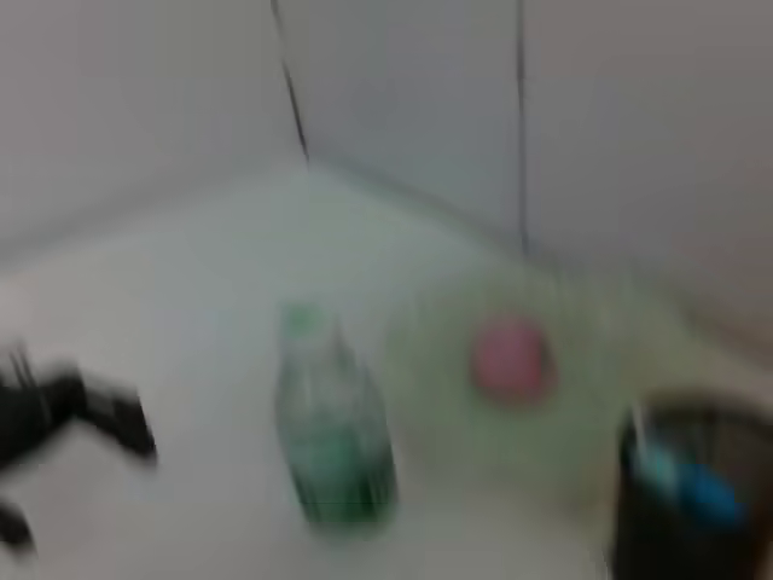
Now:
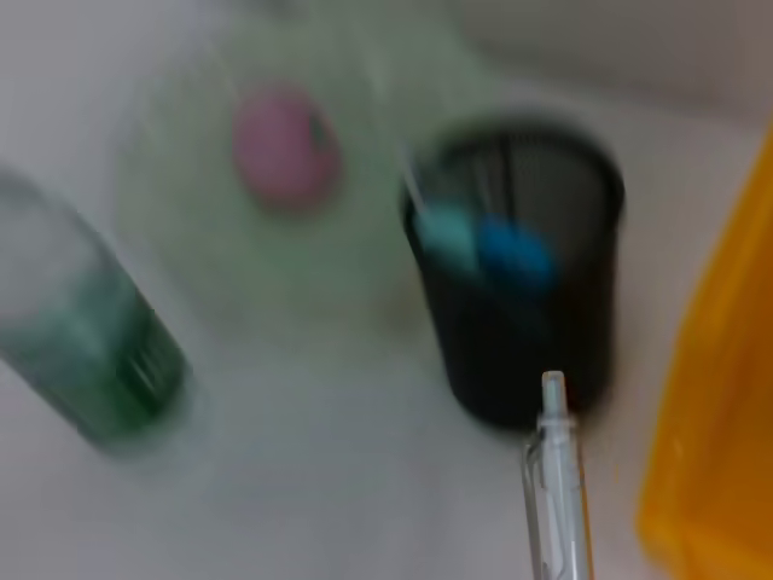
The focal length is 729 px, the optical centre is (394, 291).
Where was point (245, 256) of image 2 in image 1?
[449, 422]
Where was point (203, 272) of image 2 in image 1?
[410, 425]
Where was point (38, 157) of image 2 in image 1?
[295, 290]
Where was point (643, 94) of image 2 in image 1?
out of view
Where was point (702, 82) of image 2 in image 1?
out of view
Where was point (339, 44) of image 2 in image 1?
[563, 261]
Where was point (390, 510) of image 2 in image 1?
out of view
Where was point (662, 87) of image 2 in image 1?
out of view
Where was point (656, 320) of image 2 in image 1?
out of view
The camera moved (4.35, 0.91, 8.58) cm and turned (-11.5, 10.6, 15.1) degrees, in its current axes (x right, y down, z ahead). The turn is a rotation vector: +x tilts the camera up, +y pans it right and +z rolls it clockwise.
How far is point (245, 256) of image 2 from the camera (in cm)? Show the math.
Match in image 1: (449, 422)
Lens distortion: small
With the camera's turn undone = (449, 422) rotated by (11.5, -10.6, -15.1) degrees = (328, 275)
Disparity in x = 328 − 245 = 83 px
Pixels from centre = 328 − 394 = -66 px
Depth = (focal length × move right − pixels from centre × move ahead) ÷ disparity = (729 × 4.35 − (-66) × 8.58) ÷ 83 = (3171.15 − (-566.28)) ÷ 83 = 3737.43 ÷ 83 = 45.0 cm
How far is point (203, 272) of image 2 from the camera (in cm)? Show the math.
Match in image 1: (410, 425)
Lens distortion: small
With the camera's turn undone = (410, 425) rotated by (11.5, -10.6, -15.1) degrees = (291, 288)
Disparity in x = 291 − 203 = 88 px
Pixels from centre = 291 − 394 = -103 px
Depth = (focal length × move right − pixels from centre × move ahead) ÷ disparity = (729 × 4.35 − (-103) × 8.58) ÷ 88 = (3171.15 − (-883.74)) ÷ 88 = 4054.89 ÷ 88 = 46.1 cm
